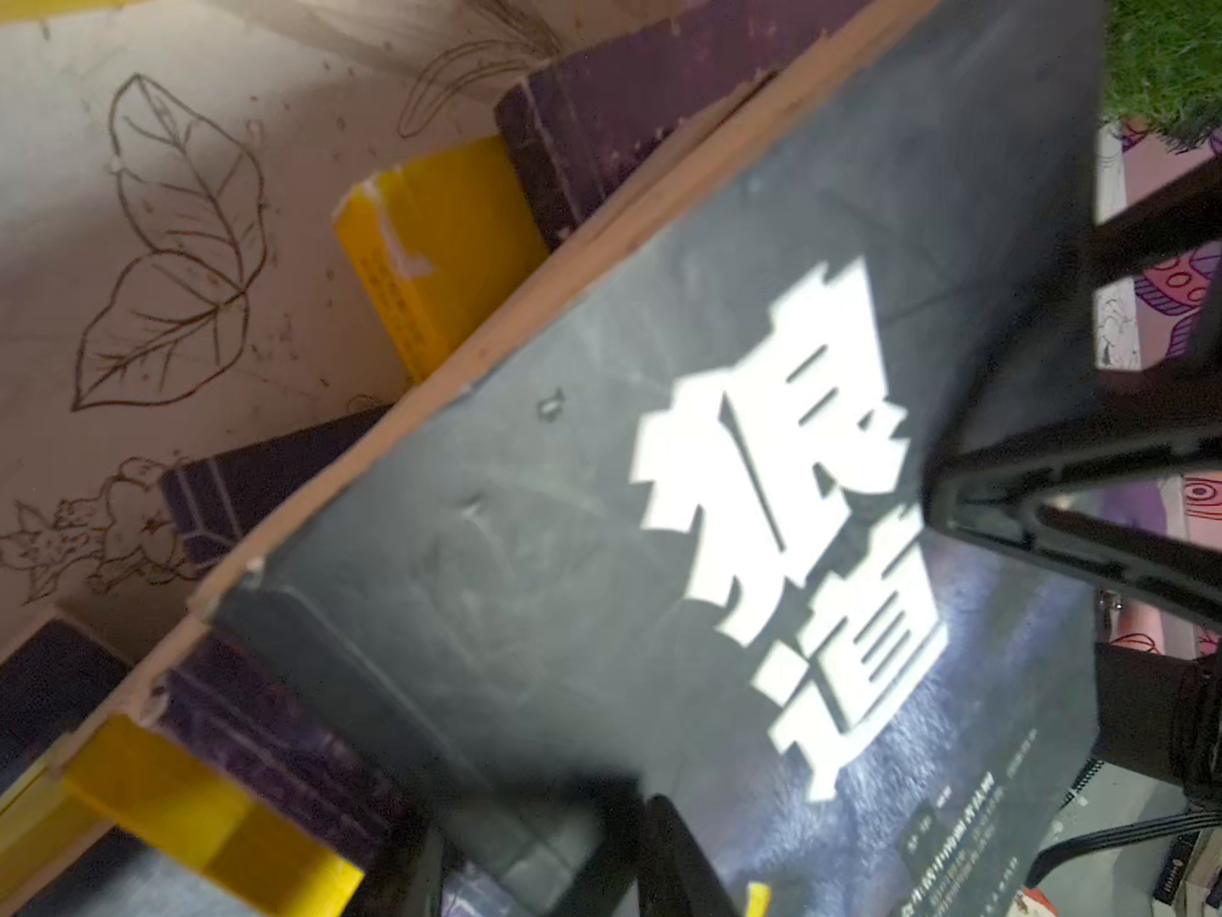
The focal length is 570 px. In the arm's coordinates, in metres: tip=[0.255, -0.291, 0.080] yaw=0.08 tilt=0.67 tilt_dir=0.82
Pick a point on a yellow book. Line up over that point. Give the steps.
Yellow book: pixel (437, 229)
Spot straight below the gripper: (534, 832)
Offset right in the image ≈ -0.007 m
Offset up in the image ≈ 0.097 m
Image right, in the arm's axes = (cos(yaw), sin(yaw)) = (cos(0.08), sin(0.08)) = (0.997, 0.080)
Image up, in the arm's axes = (-sin(yaw), cos(yaw)) = (-0.080, 0.997)
Move = offset right × image right + offset up × image up = -0.007 × (0.997, 0.080) + 0.097 × (-0.080, 0.997) = (-0.015, 0.096) m
New position = tip + move = (0.255, -0.291) + (-0.015, 0.096) = (0.240, -0.195) m
Length of the move = √((-0.015)² + 0.096²) = 0.097 m
Already lined up (within 0.02 m)? 0.097 ≥ 0.02, so no
